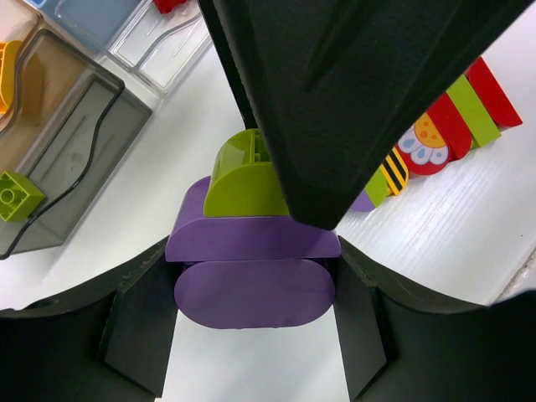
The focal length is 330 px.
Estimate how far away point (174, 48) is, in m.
0.303
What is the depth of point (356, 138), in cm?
6.6
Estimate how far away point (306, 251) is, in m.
0.116
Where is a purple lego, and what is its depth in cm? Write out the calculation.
Position in the image: (222, 295)
Edge pixels: (175, 296), (334, 292)
Size in the image = sqrt((334 - 175)**2 + (296 - 292)**2) = 159 px
Physical size ~ 6.0 cm
Depth = focal length * physical size / size in the image = 330 * 6.0 / 159 = 12.5 cm
